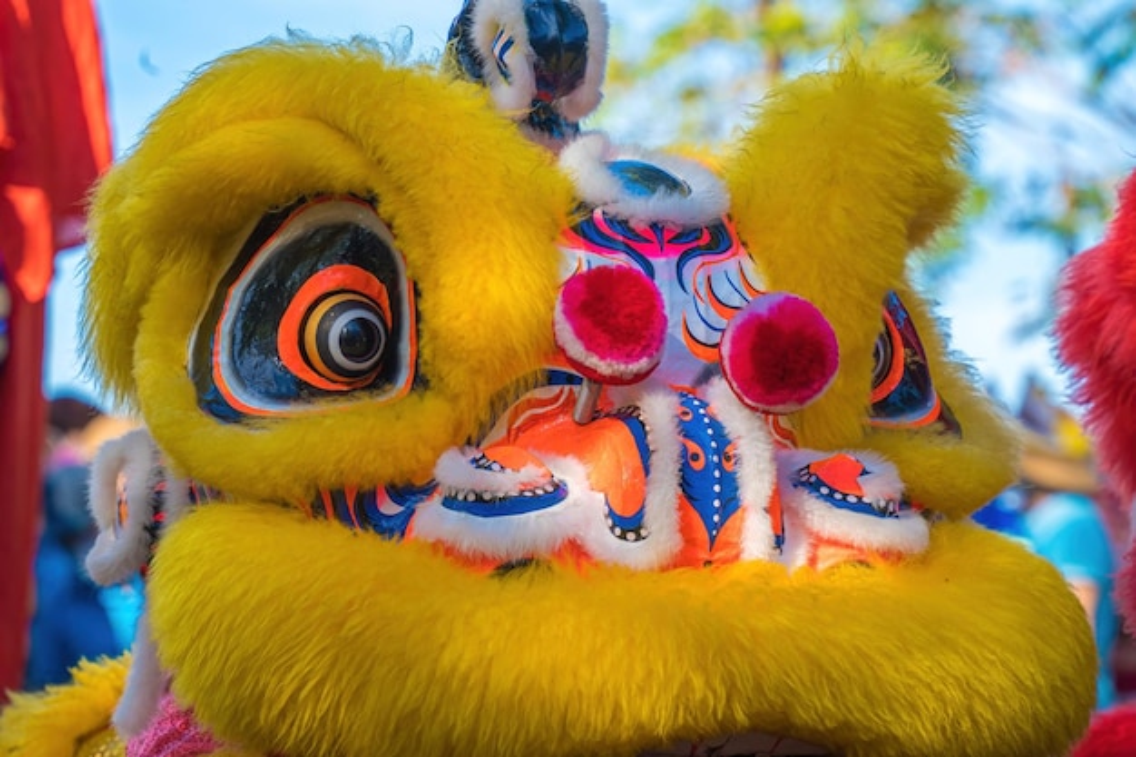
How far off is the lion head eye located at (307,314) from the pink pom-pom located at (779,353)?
0.32 m.
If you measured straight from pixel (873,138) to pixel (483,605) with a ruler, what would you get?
0.45 m.
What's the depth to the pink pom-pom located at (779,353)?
1.40 m.
